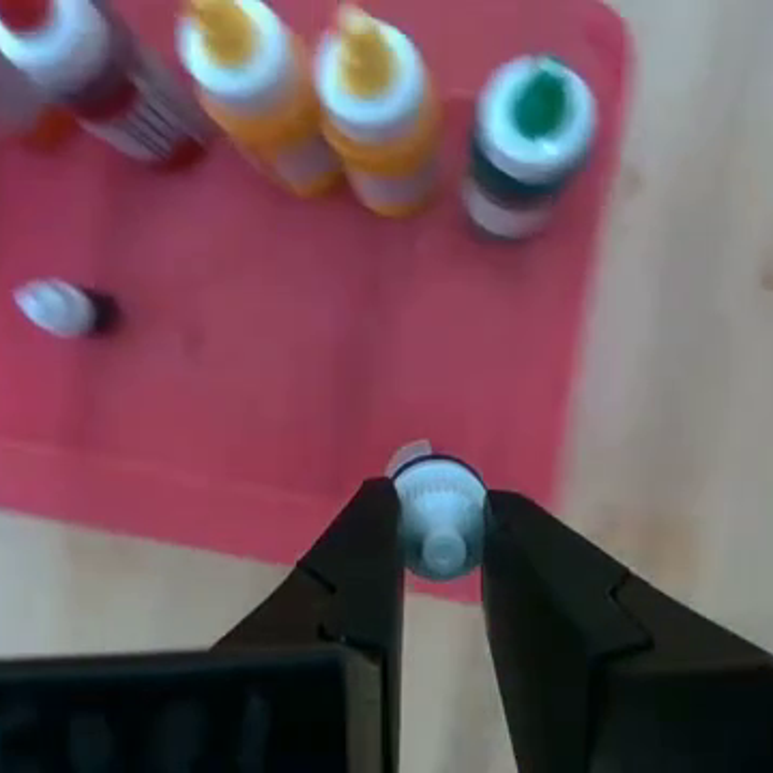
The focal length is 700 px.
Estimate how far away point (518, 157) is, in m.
0.183
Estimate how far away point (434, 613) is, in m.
0.284
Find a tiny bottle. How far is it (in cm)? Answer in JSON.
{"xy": [372, 78], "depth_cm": 17.8}
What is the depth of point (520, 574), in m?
0.081
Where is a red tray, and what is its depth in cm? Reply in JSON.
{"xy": [340, 333], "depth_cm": 28.1}
